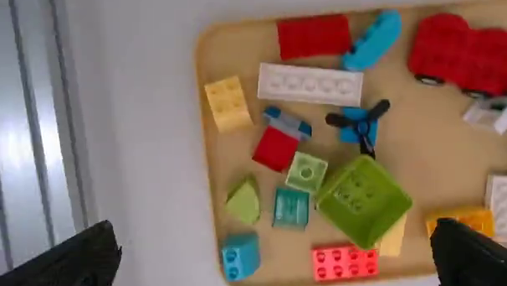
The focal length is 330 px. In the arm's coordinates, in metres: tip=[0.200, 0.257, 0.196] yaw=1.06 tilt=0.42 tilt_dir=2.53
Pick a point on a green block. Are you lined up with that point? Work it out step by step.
Green block: at (361, 200)
Spot straight below the gripper: (267, 148)
Gap right in the image ≈ 0.088 m
Gap up in the image ≈ -0.050 m
Image right, in the arm's axes = (cos(yaw), sin(yaw)) = (cos(1.06), sin(1.06)) = (0.489, 0.872)
Image up, in the arm's axes = (-sin(yaw), cos(yaw)) = (-0.872, 0.489)
Move = gap right * image right + gap up * image up = 0.088 * (0.489, 0.872) + (-0.050) * (-0.872, 0.489) = (0.087, 0.052) m
Goal = tip + move = (0.200, 0.257) + (0.087, 0.052) = (0.287, 0.309) m
Distance to move = sqrt(0.087^2 + 0.052^2) = 0.101 m
Lined up (within 0.02 m)? 0.101 >= 0.02, so no
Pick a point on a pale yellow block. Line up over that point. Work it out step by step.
Pale yellow block: at (226, 96)
Spot straight below the gripper: (267, 148)
Gap right in the image ≈ -0.036 m
Gap up in the image ≈ 0.046 m
Image right, in the arm's axes = (cos(yaw), sin(yaw)) = (cos(1.06), sin(1.06)) = (0.489, 0.872)
Image up, in the arm's axes = (-sin(yaw), cos(yaw)) = (-0.872, 0.489)
Move = gap right * image right + gap up * image up = -0.036 * (0.489, 0.872) + 0.046 * (-0.872, 0.489) = (-0.058, -0.009) m
Goal = tip + move = (0.200, 0.257) + (-0.058, -0.009) = (0.142, 0.248) m
Distance to move = sqrt((-0.058)^2 + (-0.009)^2) = 0.059 m
Lined up before the move (within 0.02 m)? 0.059 >= 0.02, so no
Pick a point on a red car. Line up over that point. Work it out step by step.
Red car: at (473, 59)
Spot straight below the gripper: (267, 148)
Gap right in the image ≈ 0.189 m
Gap up in the image ≈ 0.078 m
Image right, in the arm's axes = (cos(yaw), sin(yaw)) = (cos(1.06), sin(1.06)) = (0.489, 0.872)
Image up, in the arm's axes = (-sin(yaw), cos(yaw)) = (-0.872, 0.489)
Move = gap right * image right + gap up * image up = 0.189 * (0.489, 0.872) + 0.078 * (-0.872, 0.489) = (0.024, 0.203) m
Goal = tip + move = (0.200, 0.257) + (0.024, 0.203) = (0.224, 0.460) m
Distance to move = sqrt(0.024^2 + 0.203^2) = 0.204 m
Lined up before the move (within 0.02 m)? 0.204 >= 0.02, so no
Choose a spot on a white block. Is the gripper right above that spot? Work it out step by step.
White block: at (281, 82)
Spot straight below the gripper: (267, 148)
Gap right in the image ≈ 0.015 m
Gap up in the image ≈ 0.060 m
Image right, in the arm's axes = (cos(yaw), sin(yaw)) = (cos(1.06), sin(1.06)) = (0.489, 0.872)
Image up, in the arm's axes = (-sin(yaw), cos(yaw)) = (-0.872, 0.489)
Move = gap right * image right + gap up * image up = 0.015 * (0.489, 0.872) + 0.060 * (-0.872, 0.489) = (-0.045, 0.042) m
Goal = tip + move = (0.200, 0.257) + (-0.045, 0.042) = (0.155, 0.299) m
Distance to move = sqrt((-0.045)^2 + 0.042^2) = 0.062 m
Lined up (within 0.02 m)? 0.062 >= 0.02, so no
